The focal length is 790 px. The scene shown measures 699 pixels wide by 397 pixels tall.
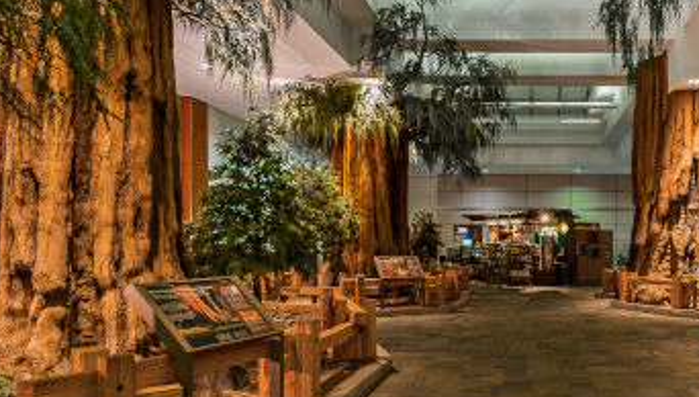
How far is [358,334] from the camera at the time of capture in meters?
7.65

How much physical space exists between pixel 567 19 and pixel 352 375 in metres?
8.83

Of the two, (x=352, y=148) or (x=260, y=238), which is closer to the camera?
(x=260, y=238)

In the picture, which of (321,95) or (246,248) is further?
(321,95)

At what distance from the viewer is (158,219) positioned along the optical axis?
592 cm

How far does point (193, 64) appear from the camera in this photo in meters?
15.0

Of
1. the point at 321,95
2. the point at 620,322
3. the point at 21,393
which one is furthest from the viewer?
the point at 321,95

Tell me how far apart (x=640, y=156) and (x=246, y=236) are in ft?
33.1

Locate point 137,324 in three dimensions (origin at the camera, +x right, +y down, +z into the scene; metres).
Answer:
(-1.35, 0.83, 5.72)

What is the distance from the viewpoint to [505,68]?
1507 centimetres

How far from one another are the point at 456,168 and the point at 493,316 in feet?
15.3

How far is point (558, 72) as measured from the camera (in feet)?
53.8

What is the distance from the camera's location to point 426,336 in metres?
10.6

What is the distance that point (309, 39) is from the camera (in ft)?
41.6

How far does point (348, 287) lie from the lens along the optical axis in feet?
39.9

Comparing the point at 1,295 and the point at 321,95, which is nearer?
the point at 1,295

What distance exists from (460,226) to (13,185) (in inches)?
890

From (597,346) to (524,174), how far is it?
63.4ft

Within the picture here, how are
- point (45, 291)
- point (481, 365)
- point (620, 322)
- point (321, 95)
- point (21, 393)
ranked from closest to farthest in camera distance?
point (21, 393) → point (45, 291) → point (481, 365) → point (620, 322) → point (321, 95)

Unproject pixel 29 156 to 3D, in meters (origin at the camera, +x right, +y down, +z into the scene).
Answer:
(-2.04, -0.29, 5.78)

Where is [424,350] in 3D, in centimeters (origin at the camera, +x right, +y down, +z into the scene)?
(89, 176, 919)

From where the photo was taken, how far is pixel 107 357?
13.1 feet

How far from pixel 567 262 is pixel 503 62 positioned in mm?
9891
